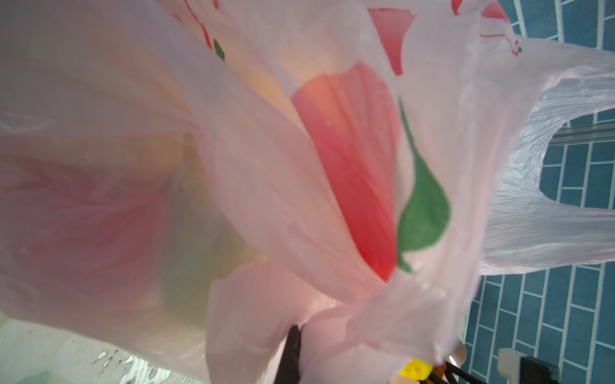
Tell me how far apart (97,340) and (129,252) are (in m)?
0.060

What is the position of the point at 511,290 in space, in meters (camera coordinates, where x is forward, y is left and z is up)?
(0.629, -0.621, -0.218)

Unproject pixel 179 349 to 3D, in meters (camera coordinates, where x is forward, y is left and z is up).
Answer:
(0.176, 0.097, -0.106)

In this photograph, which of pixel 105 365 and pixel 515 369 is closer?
pixel 105 365

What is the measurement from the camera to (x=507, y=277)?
637 mm

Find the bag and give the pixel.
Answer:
[332,299]

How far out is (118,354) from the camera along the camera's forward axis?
15.9cm

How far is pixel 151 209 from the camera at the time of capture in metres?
0.162

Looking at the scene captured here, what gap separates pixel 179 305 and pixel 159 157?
0.356 feet

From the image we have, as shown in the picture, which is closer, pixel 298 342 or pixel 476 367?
pixel 298 342

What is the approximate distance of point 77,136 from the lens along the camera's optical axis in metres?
0.137

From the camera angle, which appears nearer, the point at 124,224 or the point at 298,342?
the point at 298,342

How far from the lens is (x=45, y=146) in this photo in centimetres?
13.1

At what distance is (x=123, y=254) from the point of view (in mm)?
155

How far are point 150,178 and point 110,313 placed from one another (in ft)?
0.306

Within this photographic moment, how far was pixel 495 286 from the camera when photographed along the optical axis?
2.152 ft

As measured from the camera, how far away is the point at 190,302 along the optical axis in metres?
0.176

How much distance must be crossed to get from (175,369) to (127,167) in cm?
15.6
